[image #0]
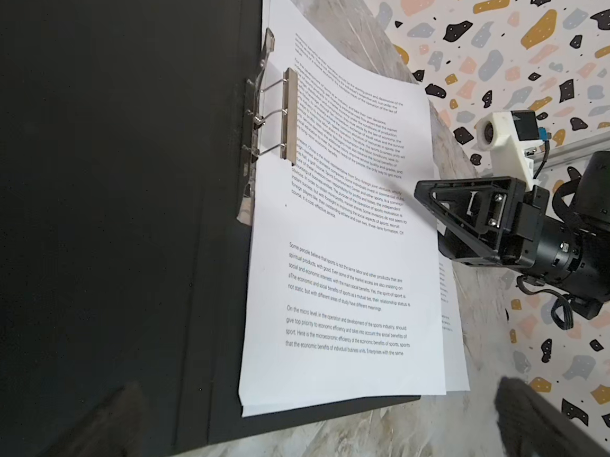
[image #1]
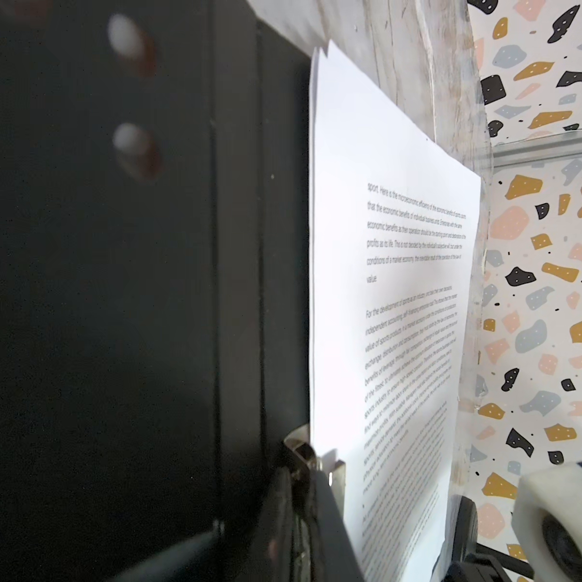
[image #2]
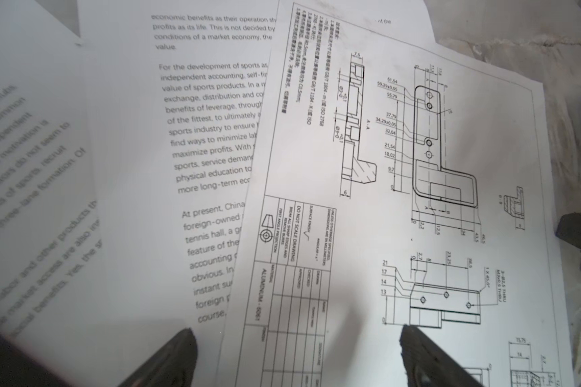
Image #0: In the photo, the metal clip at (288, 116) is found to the left of the gripper.
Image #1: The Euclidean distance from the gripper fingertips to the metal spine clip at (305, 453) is 11 mm.
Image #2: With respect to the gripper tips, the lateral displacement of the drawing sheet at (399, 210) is 60 mm right.
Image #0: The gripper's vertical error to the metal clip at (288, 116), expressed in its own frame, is 29 mm up.
